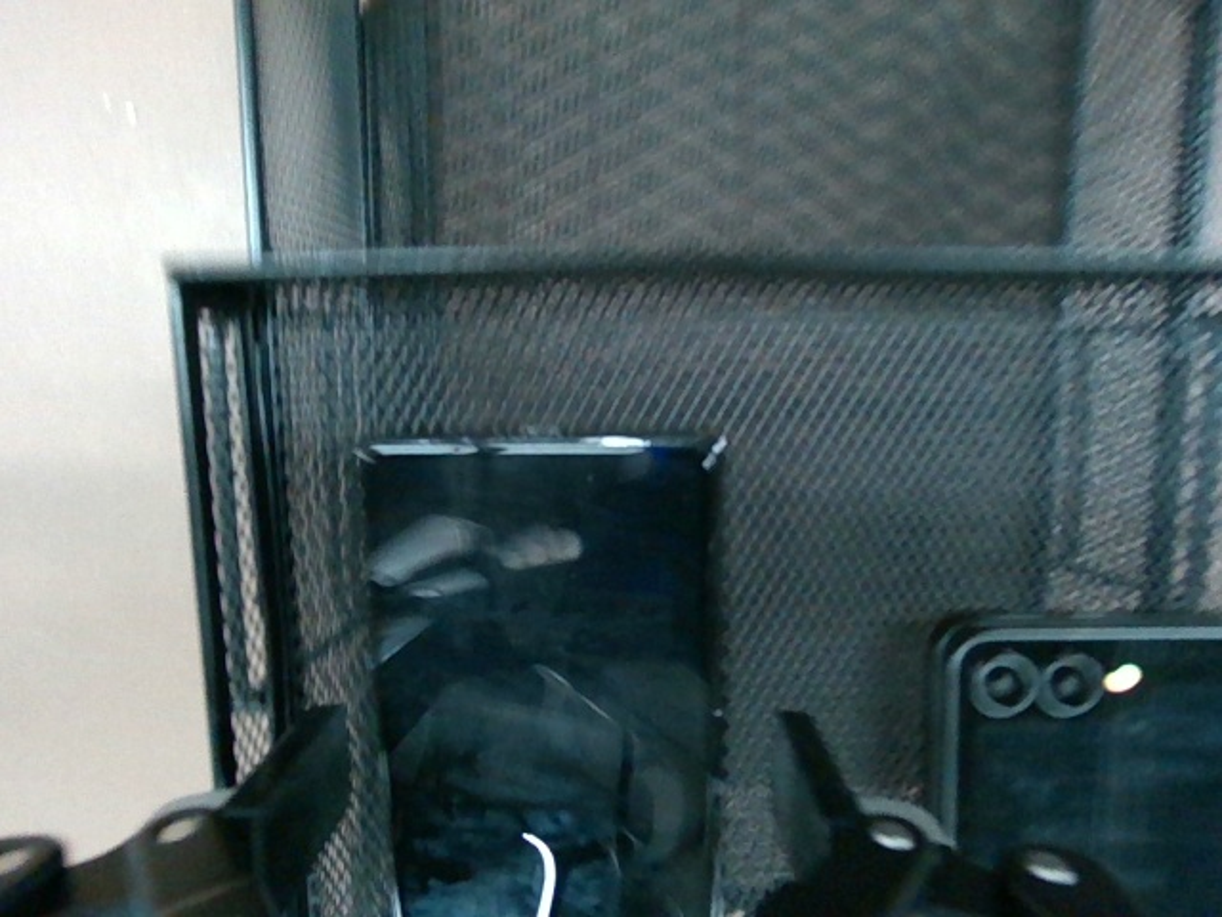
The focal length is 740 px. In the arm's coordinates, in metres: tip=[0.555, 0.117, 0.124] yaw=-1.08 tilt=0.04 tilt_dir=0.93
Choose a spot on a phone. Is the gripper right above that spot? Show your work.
Phone: pixel (1075, 734)
Spot straight below the gripper: (567, 730)
Offset right in the image: about 0.104 m
Offset up in the image: about 0.004 m
Image right, in the arm's axes = (cos(yaw), sin(yaw)) = (cos(-1.08), sin(-1.08)) = (0.471, -0.882)
Image up, in the arm's axes = (-sin(yaw), cos(yaw)) = (0.882, 0.471)
Move = offset right * image right + offset up * image up = 0.104 * (0.471, -0.882) + 0.004 * (0.882, 0.471) = (0.053, -0.090) m
Goal = tip + move = (0.555, 0.117) + (0.053, -0.090) = (0.608, 0.027) m
Distance to move = sqrt(0.053^2 + (-0.090)^2) = 0.104 m
Lined up (within 0.02 m)? 0.104 >= 0.02, so no
